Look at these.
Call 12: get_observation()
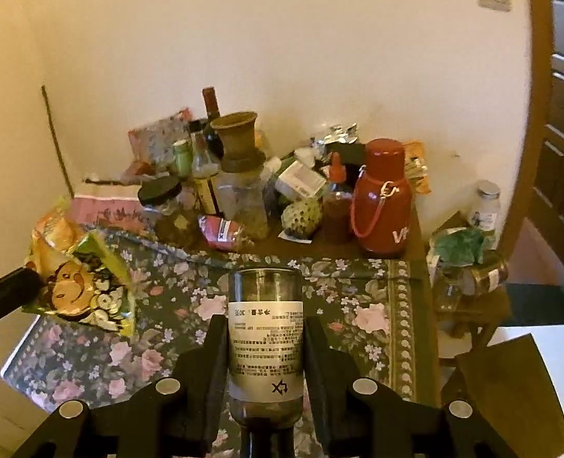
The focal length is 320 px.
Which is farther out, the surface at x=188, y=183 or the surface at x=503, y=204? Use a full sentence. In terms of distance to the camera, between the surface at x=188, y=183 and the surface at x=503, y=204 the larger belongs to the surface at x=503, y=204.
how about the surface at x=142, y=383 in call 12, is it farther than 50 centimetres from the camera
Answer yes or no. no
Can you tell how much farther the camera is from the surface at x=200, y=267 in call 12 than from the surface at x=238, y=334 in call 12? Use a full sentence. The surface at x=200, y=267 in call 12 is more remote from the camera than the surface at x=238, y=334 in call 12 by 48.3 centimetres.
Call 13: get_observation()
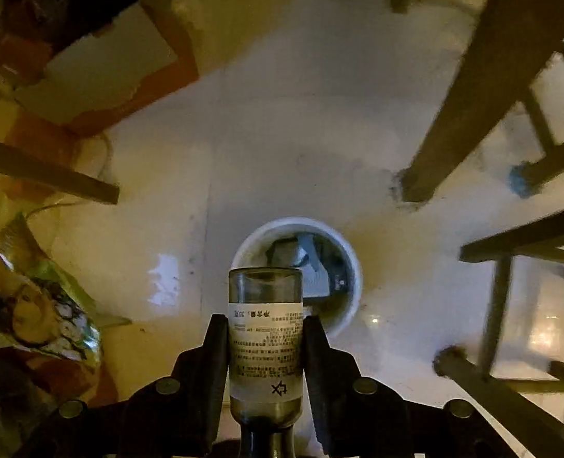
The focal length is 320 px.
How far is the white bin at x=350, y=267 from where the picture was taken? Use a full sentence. The estimated depth of the white bin at x=350, y=267 from the camera is 40.7 centimetres.
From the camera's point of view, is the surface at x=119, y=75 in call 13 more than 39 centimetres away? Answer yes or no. yes
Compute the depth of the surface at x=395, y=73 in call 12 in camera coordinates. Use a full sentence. From where the picture was taken, the surface at x=395, y=73 in call 12 is about 64.9 centimetres away.
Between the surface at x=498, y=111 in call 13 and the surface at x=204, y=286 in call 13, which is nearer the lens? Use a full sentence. Looking at the surface at x=204, y=286 in call 13 and the surface at x=498, y=111 in call 13, the camera sits closer to the surface at x=498, y=111 in call 13.
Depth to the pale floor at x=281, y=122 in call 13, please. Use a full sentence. Along the camera's viewing axis, the pale floor at x=281, y=122 in call 13 is 60.5 centimetres out.
